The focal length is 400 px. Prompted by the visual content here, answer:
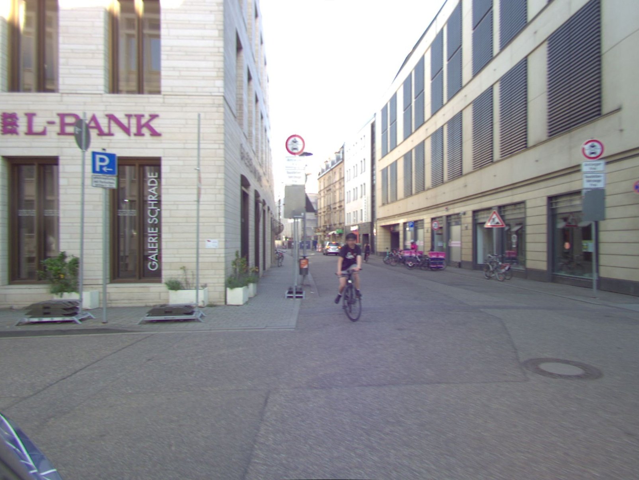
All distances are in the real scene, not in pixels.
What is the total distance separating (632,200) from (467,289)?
17.8 ft

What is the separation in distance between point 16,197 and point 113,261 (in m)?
2.84

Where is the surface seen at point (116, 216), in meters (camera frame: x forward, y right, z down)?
(10.11, -5.07, -0.58)

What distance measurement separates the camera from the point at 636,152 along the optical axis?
38.1ft

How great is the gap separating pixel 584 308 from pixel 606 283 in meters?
4.71

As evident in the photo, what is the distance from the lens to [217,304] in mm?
9764

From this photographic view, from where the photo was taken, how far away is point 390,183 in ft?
140

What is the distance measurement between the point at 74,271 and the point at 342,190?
57003mm

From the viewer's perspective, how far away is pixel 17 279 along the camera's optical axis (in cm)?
1000

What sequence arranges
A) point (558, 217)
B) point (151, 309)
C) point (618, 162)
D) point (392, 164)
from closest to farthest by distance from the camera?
point (151, 309) < point (618, 162) < point (558, 217) < point (392, 164)

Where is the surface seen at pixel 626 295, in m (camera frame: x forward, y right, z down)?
(11.85, 9.37, 1.63)

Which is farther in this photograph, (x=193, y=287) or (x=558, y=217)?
(x=558, y=217)

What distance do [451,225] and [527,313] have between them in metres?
20.2

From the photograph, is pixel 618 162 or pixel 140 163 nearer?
pixel 140 163

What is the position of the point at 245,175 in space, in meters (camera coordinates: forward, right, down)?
(13.28, -2.45, -2.07)

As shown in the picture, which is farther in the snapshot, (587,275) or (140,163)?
(587,275)

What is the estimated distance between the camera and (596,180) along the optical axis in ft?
36.8

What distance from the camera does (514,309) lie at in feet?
28.3

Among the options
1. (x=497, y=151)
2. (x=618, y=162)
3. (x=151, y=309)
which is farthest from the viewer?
(x=497, y=151)

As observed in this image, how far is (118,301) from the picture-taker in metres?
9.72

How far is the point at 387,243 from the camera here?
46743 millimetres

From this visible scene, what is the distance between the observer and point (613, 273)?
12.5 meters

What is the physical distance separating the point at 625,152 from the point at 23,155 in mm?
16653
